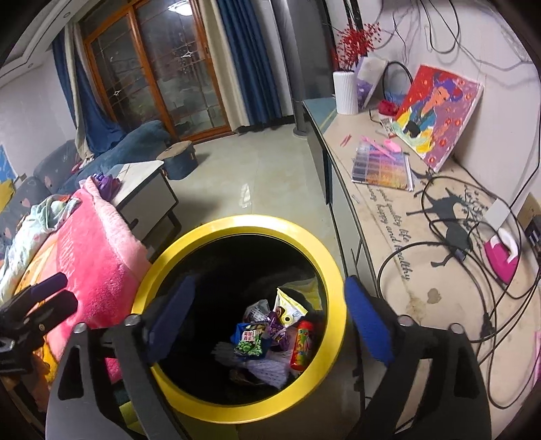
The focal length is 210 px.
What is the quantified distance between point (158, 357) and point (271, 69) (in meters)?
2.09

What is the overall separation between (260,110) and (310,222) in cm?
134.9

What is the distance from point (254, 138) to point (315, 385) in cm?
201.0

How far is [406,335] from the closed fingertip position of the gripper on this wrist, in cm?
8.9

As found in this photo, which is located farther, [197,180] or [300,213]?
[197,180]

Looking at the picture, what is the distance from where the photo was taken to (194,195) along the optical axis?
138.4cm

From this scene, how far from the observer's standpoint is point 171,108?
2.08m

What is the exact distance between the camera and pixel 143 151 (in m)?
1.72

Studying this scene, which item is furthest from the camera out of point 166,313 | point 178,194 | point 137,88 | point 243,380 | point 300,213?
point 137,88

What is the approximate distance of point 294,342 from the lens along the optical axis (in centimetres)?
32.6

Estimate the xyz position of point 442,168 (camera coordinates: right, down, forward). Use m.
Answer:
(0.471, -0.147, 0.403)

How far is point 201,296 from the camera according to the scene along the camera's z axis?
0.34 m

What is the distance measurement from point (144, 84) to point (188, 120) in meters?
0.80

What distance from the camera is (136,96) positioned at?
1.86 meters

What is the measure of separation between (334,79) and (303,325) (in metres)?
0.90

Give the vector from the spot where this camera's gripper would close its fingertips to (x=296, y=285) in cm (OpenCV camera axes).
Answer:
(5.0, 8.1, 24.0)

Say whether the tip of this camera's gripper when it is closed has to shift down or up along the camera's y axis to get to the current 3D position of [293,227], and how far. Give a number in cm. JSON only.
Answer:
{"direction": "up", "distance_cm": 3.0}

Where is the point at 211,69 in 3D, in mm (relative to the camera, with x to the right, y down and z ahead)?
(-615, -1625, 1716)

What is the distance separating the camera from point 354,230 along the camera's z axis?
429mm

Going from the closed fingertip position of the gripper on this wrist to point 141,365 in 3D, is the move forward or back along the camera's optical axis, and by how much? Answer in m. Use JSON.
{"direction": "back", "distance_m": 0.083}

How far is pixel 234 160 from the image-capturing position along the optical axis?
1.64m

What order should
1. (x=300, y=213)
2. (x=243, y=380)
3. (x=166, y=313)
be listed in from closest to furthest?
(x=166, y=313)
(x=243, y=380)
(x=300, y=213)

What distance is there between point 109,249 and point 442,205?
24.33 inches

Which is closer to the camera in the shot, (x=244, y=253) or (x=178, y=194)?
(x=244, y=253)

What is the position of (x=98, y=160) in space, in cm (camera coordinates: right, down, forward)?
(-165.4, -60.0, 144.8)

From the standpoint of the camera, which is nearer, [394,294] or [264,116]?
[394,294]

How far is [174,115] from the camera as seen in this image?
7.095 ft
